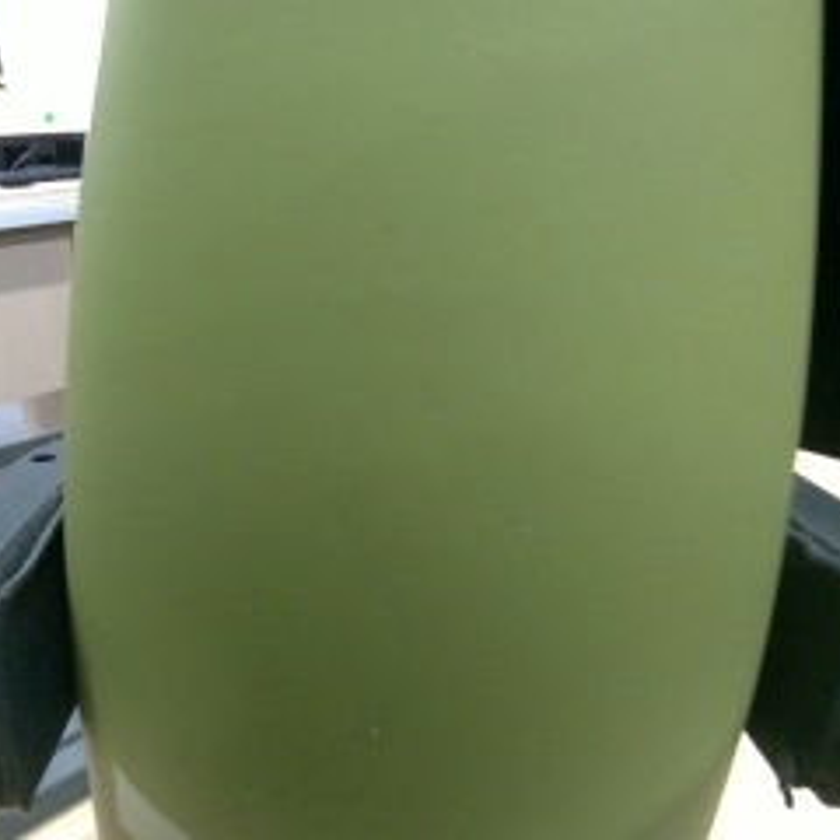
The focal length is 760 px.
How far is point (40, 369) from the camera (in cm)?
160.0
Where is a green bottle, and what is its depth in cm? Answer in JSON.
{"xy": [449, 211], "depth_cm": 4.9}
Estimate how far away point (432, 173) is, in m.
0.05
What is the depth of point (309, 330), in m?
0.05
